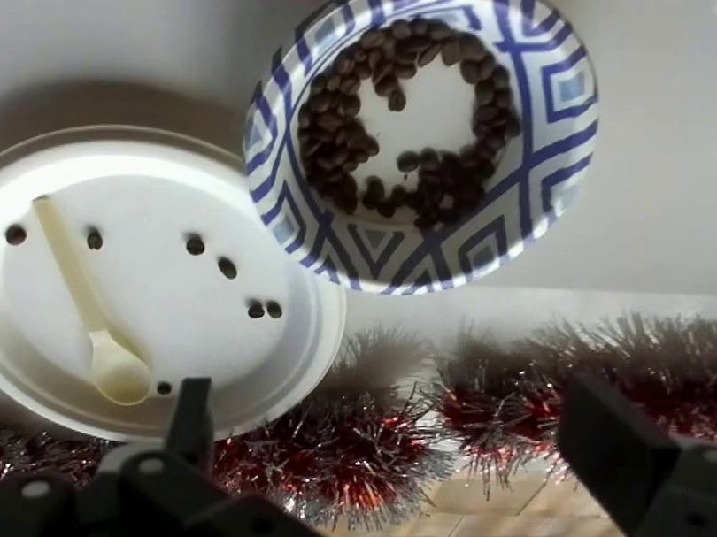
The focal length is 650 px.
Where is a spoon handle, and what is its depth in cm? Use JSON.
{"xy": [80, 288], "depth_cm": 36.2}
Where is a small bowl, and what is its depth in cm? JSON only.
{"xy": [374, 255], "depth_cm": 32.3}
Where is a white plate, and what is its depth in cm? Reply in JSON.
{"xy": [142, 184], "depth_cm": 32.6}
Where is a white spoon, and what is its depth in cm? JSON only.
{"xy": [119, 370], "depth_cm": 40.2}
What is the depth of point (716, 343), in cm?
40.4
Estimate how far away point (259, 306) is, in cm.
37.7
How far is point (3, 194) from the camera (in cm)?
31.6
